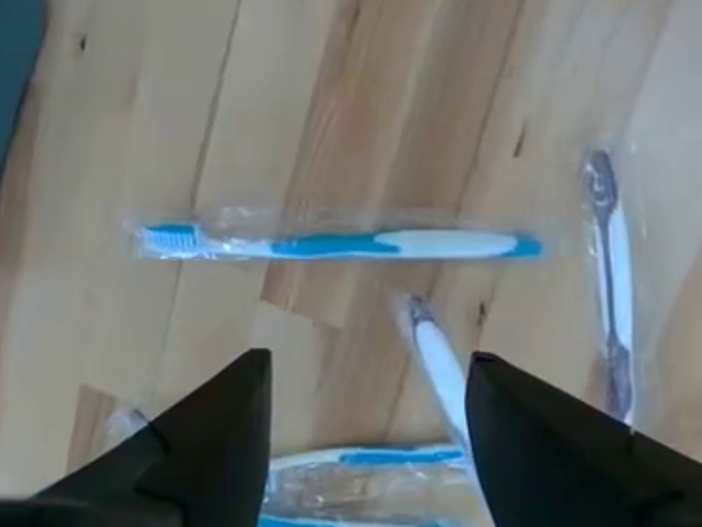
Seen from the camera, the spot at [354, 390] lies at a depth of 30.1 centimeters.
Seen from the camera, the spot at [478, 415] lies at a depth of 9.8 centimeters.
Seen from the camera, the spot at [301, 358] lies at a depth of 30.4 centimeters.
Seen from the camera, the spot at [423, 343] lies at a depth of 29.1 centimeters.
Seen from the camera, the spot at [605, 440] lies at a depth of 7.3 centimeters.
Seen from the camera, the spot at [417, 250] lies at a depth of 27.8 centimeters.
